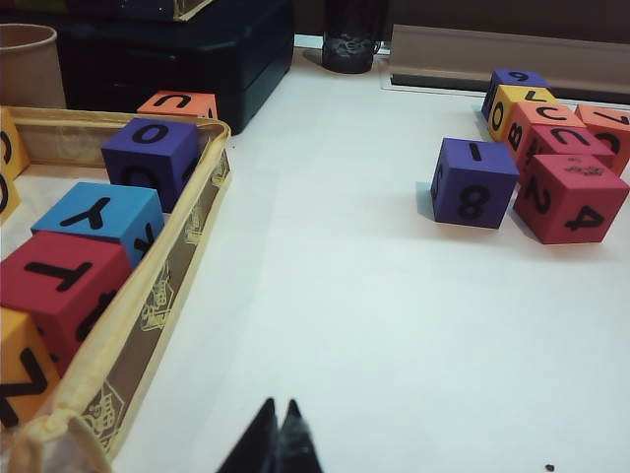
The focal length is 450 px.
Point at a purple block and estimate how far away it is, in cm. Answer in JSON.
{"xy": [475, 177], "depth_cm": 33.0}
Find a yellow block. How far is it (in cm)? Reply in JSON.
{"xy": [508, 94], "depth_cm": 45.6}
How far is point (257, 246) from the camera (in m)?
0.320
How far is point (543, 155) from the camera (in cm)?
35.0
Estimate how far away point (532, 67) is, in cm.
65.4
